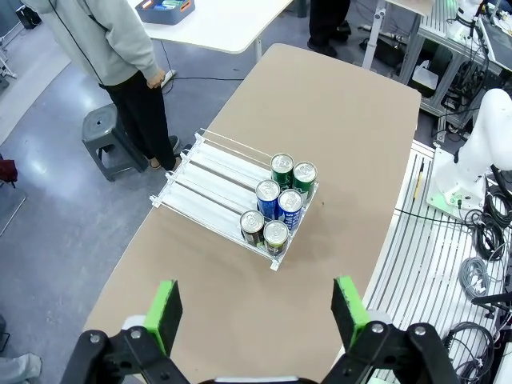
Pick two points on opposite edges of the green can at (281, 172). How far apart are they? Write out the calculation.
Physical size ≈ 4.4 cm
Opposite edges: (272, 172), (292, 172)
Apparent size = 292 − 272 = 20 px
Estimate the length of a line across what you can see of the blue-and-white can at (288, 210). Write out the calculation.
Physical size ≈ 4.7 cm
Opposite edges: (278, 210), (301, 210)
Apparent size = 301 − 278 = 23 px
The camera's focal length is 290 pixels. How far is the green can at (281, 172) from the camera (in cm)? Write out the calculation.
Distance from the camera = focal length × physical size / apparent size = 290 × 4.4 / 20 = 63.8 cm
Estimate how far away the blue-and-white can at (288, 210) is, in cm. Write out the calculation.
Distance from the camera = focal length × physical size / apparent size = 290 × 4.7 / 23 = 59.3 cm
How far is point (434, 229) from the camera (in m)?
0.817
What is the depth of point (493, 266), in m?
0.719
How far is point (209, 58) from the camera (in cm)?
233.1
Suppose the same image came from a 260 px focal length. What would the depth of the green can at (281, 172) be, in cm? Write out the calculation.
Distance from the camera = focal length × physical size / apparent size = 260 × 4.4 / 20 = 57.2 cm
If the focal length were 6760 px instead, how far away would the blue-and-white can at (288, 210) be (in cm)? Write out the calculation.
Distance from the camera = focal length × physical size / apparent size = 6760 × 4.7 / 23 = 1381.4 cm
